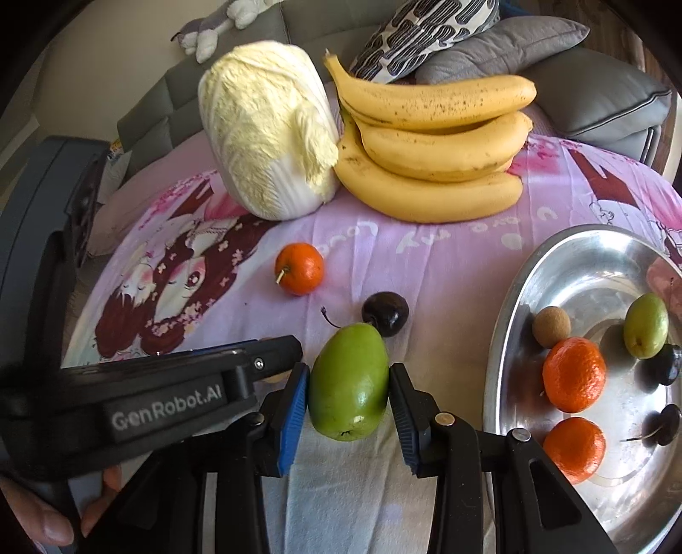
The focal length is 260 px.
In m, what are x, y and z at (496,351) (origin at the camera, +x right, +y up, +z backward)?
(0.071, -0.024, -0.107)

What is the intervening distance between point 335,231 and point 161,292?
223mm

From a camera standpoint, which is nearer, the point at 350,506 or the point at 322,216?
the point at 350,506

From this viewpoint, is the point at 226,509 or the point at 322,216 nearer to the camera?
the point at 226,509

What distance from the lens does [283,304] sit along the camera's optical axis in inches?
7.71

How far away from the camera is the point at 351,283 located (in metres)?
0.188

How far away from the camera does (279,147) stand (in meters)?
0.160

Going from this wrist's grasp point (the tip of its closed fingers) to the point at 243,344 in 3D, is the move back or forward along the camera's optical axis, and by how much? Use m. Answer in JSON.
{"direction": "back", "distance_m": 0.018}

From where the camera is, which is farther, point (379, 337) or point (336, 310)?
point (336, 310)

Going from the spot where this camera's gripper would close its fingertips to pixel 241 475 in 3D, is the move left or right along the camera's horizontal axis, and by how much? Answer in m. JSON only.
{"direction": "left", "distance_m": 0.028}

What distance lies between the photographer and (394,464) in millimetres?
118

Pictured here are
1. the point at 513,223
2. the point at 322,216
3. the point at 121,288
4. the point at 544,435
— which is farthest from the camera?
the point at 121,288

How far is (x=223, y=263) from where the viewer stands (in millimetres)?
248

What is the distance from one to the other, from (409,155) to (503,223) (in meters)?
0.093

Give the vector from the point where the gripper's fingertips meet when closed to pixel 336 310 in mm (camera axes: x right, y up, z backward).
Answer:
(-7, 30, -51)

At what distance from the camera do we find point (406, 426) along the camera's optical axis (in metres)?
0.081

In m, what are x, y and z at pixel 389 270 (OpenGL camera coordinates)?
(0.031, 0.021, -0.185)

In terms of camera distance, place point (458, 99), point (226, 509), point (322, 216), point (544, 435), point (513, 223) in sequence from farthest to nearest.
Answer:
point (322, 216) → point (513, 223) → point (458, 99) → point (544, 435) → point (226, 509)

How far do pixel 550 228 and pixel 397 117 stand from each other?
15.1 centimetres

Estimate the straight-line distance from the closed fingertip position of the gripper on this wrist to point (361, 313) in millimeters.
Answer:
54

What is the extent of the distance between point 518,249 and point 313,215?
183 millimetres

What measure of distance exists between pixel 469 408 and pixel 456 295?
0.072 m

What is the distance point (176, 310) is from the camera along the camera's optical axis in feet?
0.772

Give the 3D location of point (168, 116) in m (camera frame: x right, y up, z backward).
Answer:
(-0.975, 1.017, -0.921)

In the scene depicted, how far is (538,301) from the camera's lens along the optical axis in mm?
126

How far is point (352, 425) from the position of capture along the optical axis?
100mm

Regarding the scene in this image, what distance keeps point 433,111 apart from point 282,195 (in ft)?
0.461
